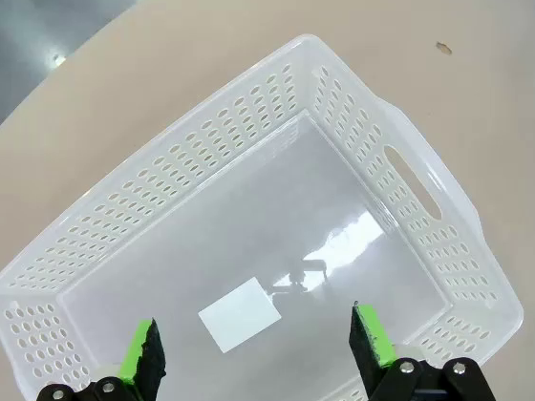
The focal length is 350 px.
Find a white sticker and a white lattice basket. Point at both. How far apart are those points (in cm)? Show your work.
White sticker: at (244, 311), depth ≈ 23.8 cm
White lattice basket: at (273, 199), depth ≈ 24.6 cm
Difference in the image plane ≈ 8.2 cm
Depth difference = 24.6 - 23.8 = 0.8 cm
Straight-line distance = √(difference in the image plane² + depth difference²) = √(8.2² + 0.8²) = 8.2 cm
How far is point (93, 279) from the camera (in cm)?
25.9
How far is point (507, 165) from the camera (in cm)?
22.1
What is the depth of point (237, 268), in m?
0.243
